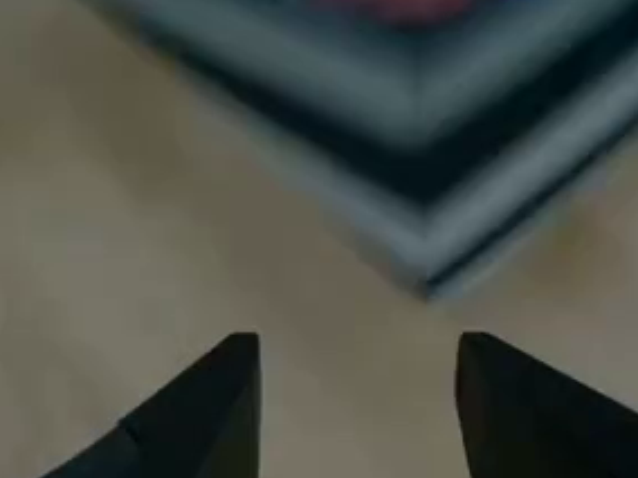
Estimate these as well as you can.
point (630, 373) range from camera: 34 centimetres
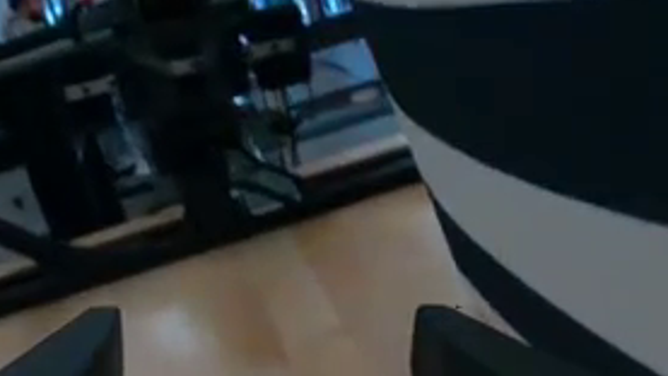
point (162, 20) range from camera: 56 centimetres
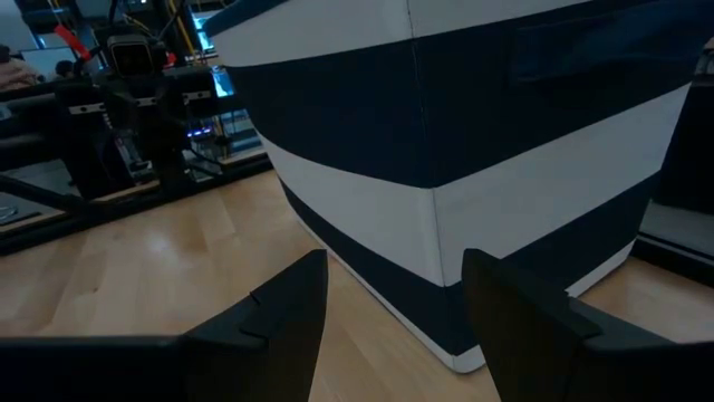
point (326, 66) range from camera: 19 centimetres
